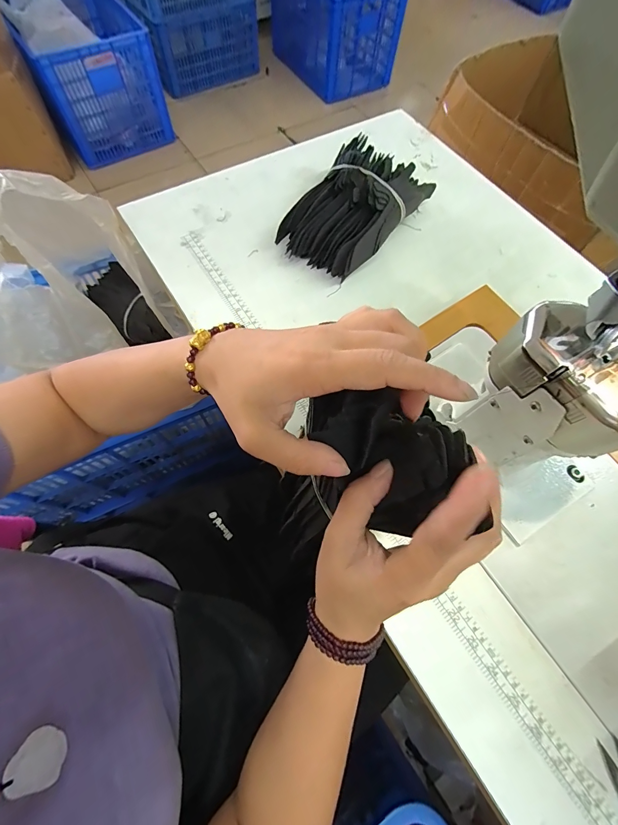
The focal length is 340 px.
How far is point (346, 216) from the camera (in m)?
0.414
